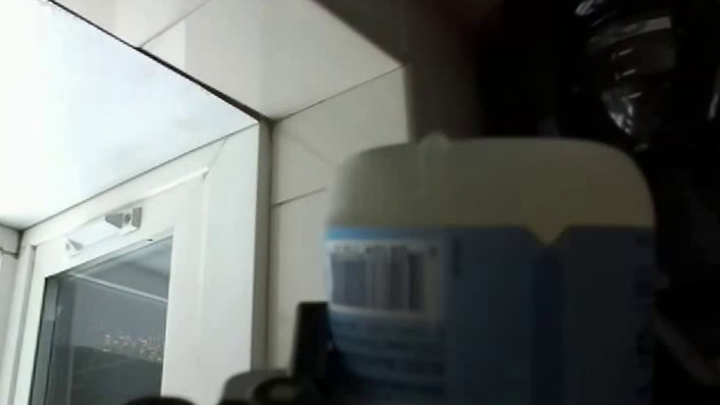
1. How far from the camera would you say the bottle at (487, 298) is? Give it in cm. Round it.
13 cm.
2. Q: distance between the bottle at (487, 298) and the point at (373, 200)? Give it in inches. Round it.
Close to 1 in.
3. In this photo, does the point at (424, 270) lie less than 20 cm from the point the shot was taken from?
Yes
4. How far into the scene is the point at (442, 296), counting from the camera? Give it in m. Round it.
Approximately 0.13 m.
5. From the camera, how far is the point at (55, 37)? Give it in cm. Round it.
It's about 45 cm away.
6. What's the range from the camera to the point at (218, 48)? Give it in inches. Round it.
18 in, roughly.
